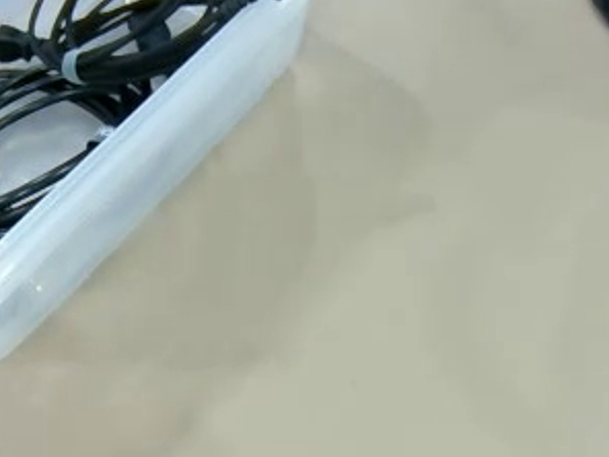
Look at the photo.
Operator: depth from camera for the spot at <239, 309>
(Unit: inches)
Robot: About 16.4 inches.
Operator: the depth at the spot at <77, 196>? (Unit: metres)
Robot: About 0.321 metres.
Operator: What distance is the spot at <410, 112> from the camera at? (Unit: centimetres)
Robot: About 47.9 centimetres.
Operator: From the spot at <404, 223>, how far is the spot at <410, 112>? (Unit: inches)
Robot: About 3.2 inches.
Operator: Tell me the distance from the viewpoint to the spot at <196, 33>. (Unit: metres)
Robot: About 0.398 metres.
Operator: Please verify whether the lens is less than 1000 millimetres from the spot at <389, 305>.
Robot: Yes.
